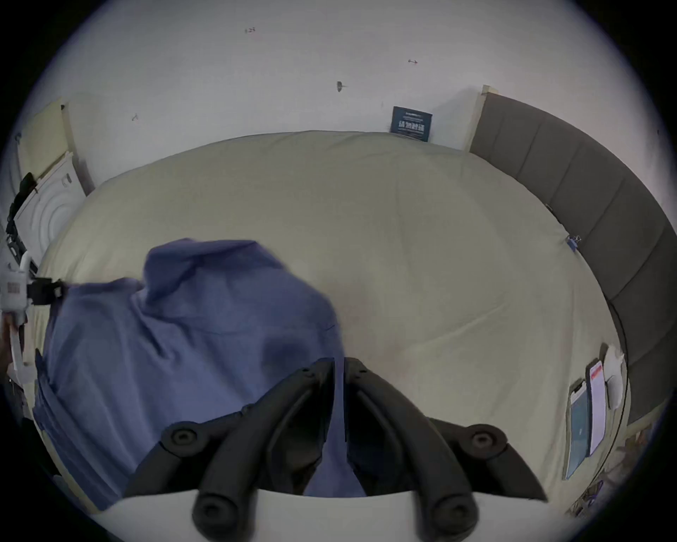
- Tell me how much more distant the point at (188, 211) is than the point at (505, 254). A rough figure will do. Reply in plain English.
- It's 4 cm farther away.
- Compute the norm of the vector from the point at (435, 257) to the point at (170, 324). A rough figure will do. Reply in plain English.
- Best guess: 29 cm.
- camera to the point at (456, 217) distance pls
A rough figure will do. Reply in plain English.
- Roughly 27 cm.
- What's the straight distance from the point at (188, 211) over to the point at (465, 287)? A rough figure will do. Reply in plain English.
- Close to 41 cm.
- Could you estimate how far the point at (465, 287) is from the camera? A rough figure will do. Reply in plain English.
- Estimated at 19 cm.
